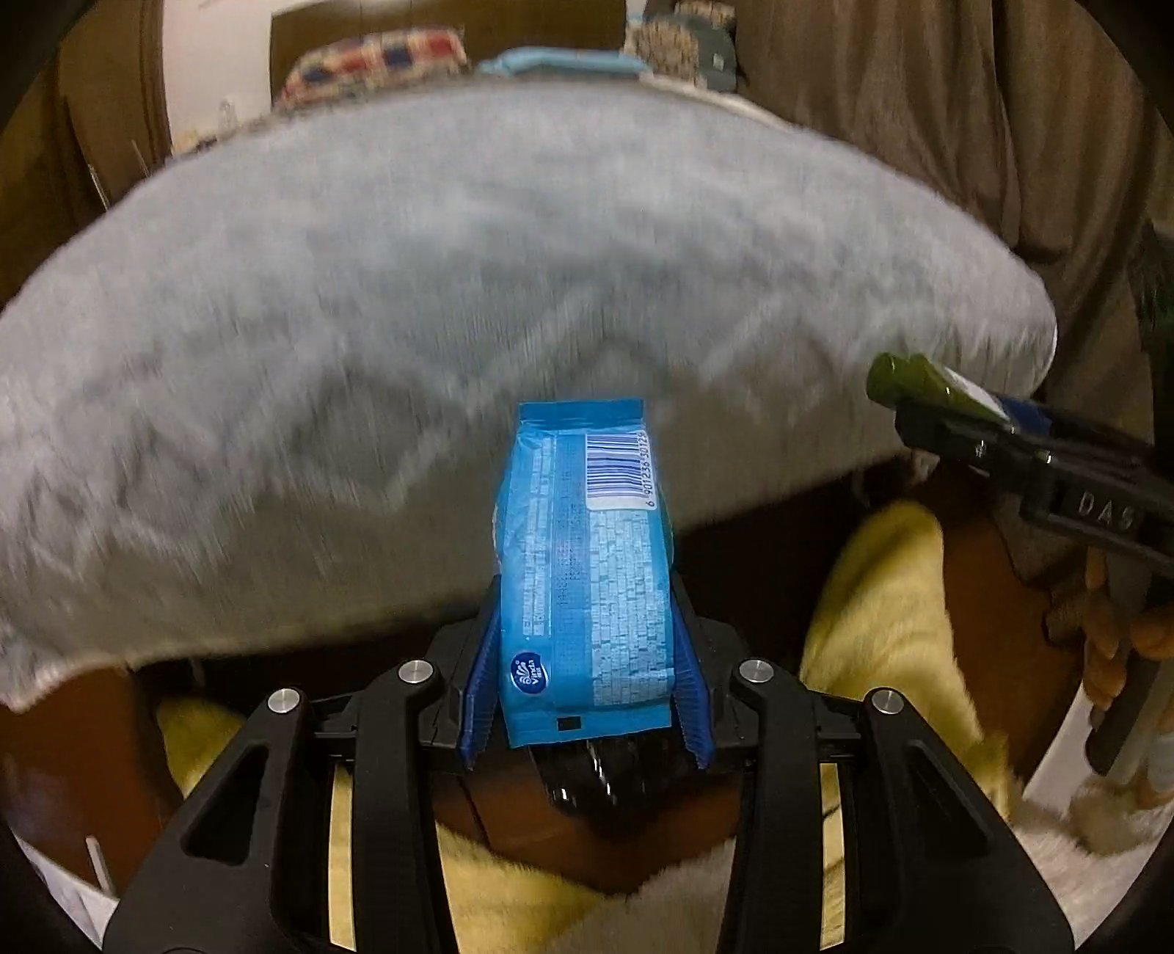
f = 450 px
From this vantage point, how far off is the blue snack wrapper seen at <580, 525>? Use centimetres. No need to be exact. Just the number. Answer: 12
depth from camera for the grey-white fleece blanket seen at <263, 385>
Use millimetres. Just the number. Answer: 130
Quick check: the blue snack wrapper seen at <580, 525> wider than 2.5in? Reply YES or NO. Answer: NO
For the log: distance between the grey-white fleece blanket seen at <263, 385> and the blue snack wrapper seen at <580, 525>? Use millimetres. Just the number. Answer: 124
